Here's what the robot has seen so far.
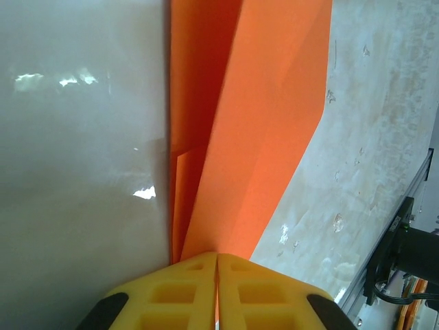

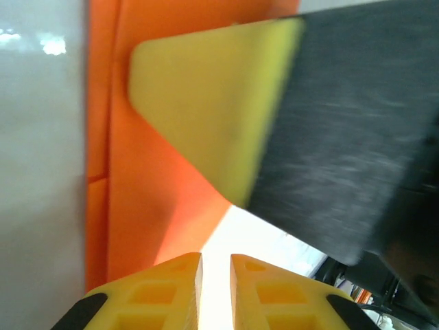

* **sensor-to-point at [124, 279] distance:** 7.0 centimetres
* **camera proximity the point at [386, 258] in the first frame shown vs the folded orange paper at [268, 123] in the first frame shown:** the folded orange paper at [268, 123] in the first frame shown
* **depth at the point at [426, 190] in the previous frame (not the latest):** 61.2 centimetres
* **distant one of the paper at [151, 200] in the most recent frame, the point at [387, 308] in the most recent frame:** the point at [387, 308] in the most recent frame
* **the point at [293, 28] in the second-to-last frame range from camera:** 10.1 centimetres
